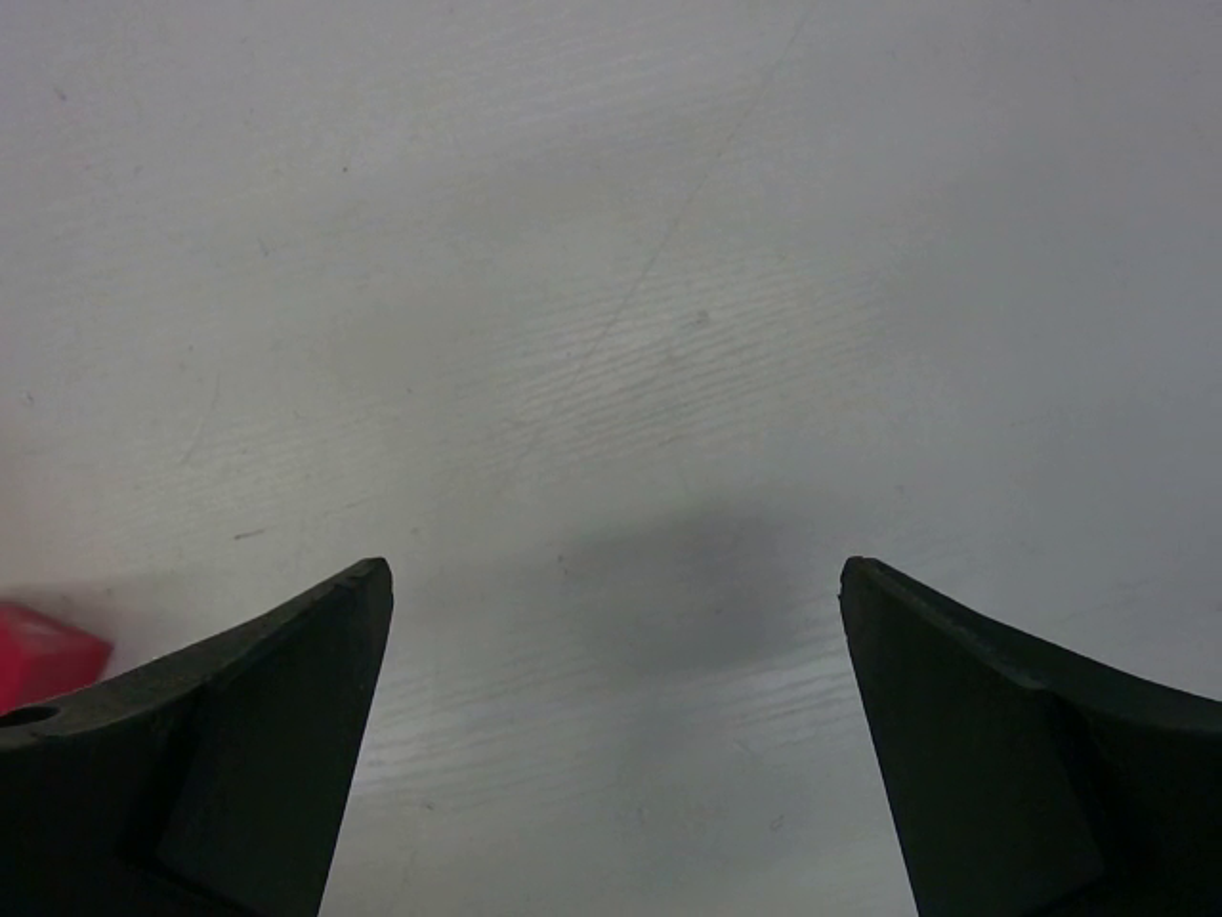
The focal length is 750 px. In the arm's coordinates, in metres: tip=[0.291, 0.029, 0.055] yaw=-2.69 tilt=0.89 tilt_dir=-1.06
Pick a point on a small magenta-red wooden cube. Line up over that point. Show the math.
Small magenta-red wooden cube: pixel (48, 658)
Spot straight below the gripper: (639, 534)
Offset right in the image ≈ -0.166 m
Offset up in the image ≈ -0.034 m
Image right, in the arm's axes = (cos(yaw), sin(yaw)) = (cos(-2.69), sin(-2.69)) = (-0.900, -0.436)
Image up, in the arm's axes = (-sin(yaw), cos(yaw)) = (0.436, -0.900)
Move = offset right × image right + offset up × image up = -0.166 × (-0.900, -0.436) + (-0.034) × (0.436, -0.900) = (0.135, 0.103) m
Target = tip + move = (0.291, 0.029) + (0.135, 0.103) = (0.426, 0.132) m
Length of the move = √(0.135² + 0.103²) = 0.170 m
Lined up already (within 0.02 m)? 0.170 ≥ 0.02, so no
